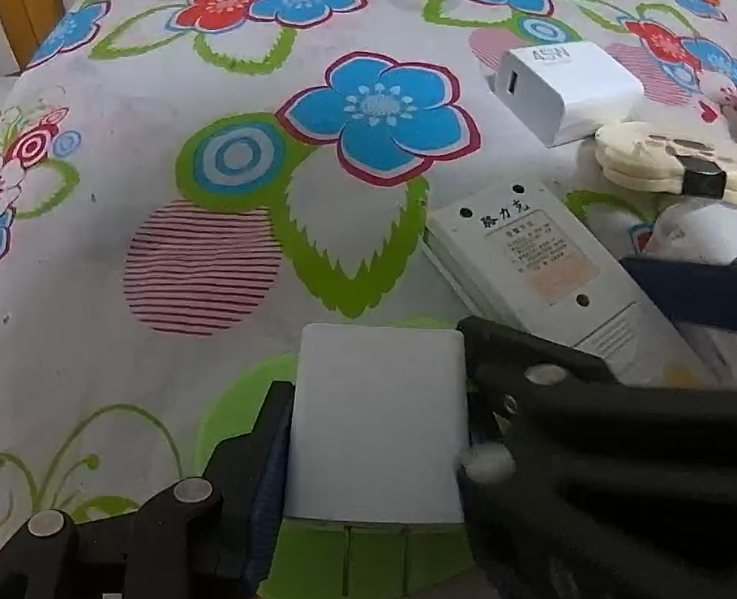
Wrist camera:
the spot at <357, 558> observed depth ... 0.11m.
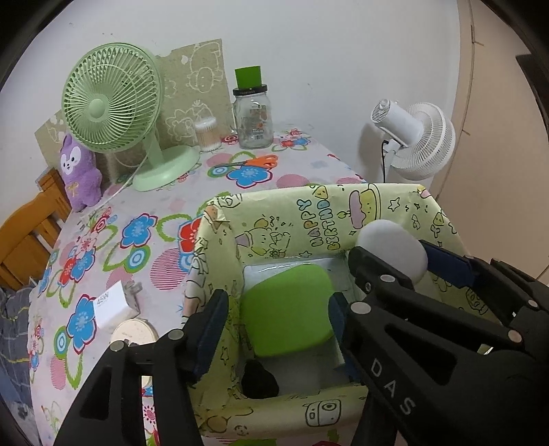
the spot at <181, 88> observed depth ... 0.38m.
